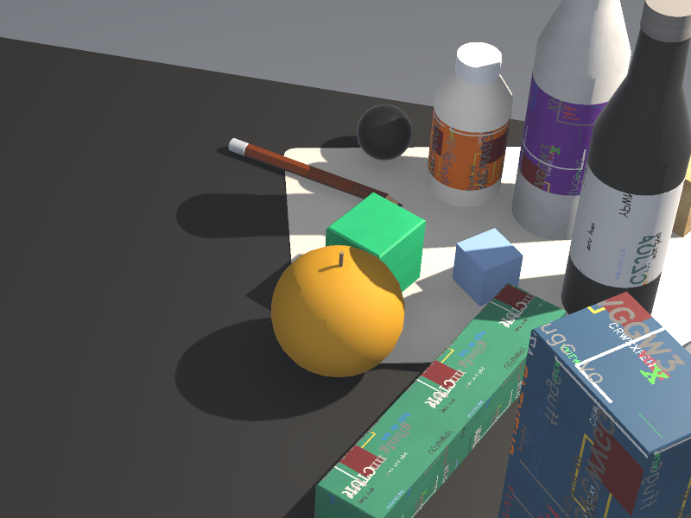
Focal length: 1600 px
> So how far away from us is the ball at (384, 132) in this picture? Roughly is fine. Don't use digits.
One thousand one hundred seventeen millimetres.
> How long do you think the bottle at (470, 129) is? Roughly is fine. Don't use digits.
One hundred sixteen millimetres.
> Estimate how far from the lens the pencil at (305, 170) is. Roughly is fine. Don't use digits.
One thousand one hundred nineteen millimetres.
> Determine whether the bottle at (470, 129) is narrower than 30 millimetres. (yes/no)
No.
